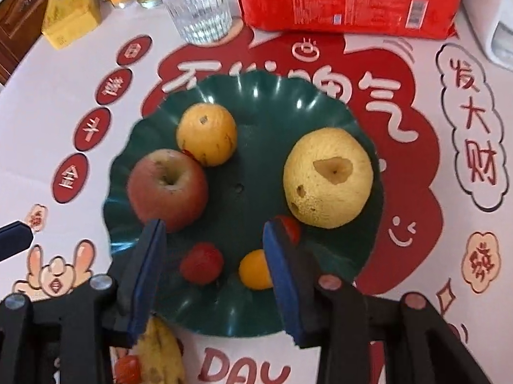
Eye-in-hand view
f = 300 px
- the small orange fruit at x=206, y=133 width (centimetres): 5.3
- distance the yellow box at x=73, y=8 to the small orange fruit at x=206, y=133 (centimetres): 40.3
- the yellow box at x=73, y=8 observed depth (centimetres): 44.7
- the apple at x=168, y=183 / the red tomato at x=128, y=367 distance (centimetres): 15.8
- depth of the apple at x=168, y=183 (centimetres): 22.0
